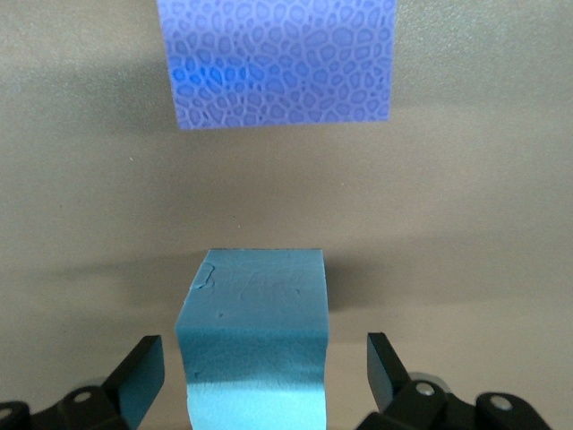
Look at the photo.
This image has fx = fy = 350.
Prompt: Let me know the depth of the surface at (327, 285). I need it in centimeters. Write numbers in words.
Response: nineteen centimetres

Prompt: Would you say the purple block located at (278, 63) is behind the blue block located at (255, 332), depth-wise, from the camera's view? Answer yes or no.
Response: no

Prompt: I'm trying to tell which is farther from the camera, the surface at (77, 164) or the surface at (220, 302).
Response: the surface at (77, 164)

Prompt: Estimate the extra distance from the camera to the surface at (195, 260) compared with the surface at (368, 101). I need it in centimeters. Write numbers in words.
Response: ten centimetres

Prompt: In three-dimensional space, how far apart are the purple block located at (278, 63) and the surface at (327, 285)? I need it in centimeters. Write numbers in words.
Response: thirteen centimetres

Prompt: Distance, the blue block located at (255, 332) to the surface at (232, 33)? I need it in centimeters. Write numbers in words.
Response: ten centimetres

